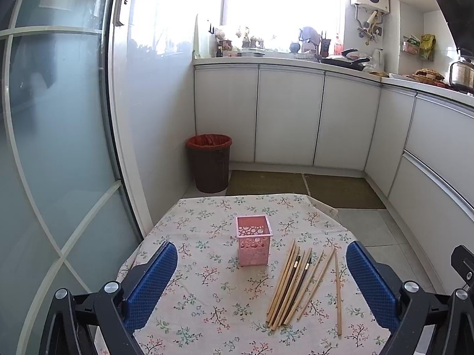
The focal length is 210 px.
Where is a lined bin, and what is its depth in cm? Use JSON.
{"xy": [209, 162], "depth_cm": 110.7}
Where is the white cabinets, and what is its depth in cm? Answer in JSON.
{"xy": [290, 113], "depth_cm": 122.5}
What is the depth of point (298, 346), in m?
0.300
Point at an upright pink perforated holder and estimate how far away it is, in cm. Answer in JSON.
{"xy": [253, 240], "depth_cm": 42.8}
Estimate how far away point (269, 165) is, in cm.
142.7
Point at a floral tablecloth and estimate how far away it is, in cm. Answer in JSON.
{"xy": [209, 353], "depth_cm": 27.6}
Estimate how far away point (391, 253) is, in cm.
82.2
